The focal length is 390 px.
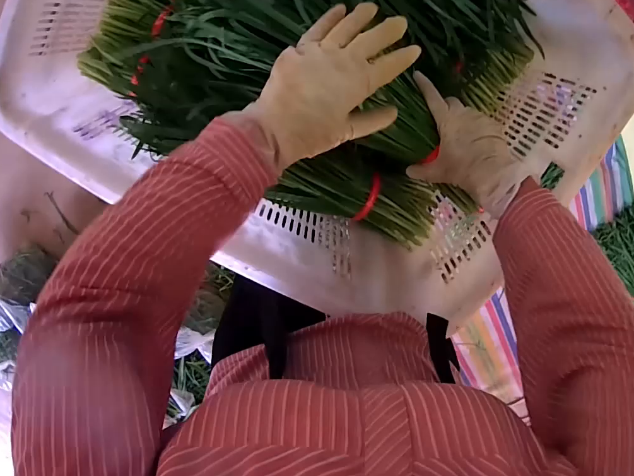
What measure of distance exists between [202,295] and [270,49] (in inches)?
39.41

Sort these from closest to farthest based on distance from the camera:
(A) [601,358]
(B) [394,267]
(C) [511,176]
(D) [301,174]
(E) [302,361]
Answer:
(A) [601,358] < (C) [511,176] < (E) [302,361] < (D) [301,174] < (B) [394,267]

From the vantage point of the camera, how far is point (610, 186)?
1053 millimetres

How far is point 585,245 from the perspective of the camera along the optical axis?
284 mm

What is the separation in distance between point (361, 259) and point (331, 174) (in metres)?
0.12

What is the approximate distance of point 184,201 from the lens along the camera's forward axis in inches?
10.06

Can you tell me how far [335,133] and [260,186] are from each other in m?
0.07

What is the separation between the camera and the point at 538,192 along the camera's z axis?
1.078 feet

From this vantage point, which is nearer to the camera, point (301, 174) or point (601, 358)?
point (601, 358)

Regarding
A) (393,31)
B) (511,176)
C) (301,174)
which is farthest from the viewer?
(301,174)

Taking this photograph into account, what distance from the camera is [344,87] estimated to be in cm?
28.4

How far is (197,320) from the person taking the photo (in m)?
1.19

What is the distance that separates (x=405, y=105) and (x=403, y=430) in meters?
0.33

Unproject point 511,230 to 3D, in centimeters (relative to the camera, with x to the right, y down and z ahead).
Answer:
(19.0, -0.7, 34.8)

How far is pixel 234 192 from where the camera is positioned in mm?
274

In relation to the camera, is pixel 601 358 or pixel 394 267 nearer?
pixel 601 358

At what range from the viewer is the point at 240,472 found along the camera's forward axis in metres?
0.17

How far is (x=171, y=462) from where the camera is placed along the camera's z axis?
0.17 meters

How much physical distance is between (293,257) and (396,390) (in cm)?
24.2

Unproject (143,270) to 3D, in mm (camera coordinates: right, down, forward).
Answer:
(-118, 22, 244)

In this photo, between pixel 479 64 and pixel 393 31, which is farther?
pixel 479 64

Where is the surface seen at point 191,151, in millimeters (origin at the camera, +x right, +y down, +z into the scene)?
(-94, -63, 271)

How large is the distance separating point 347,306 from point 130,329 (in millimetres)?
264
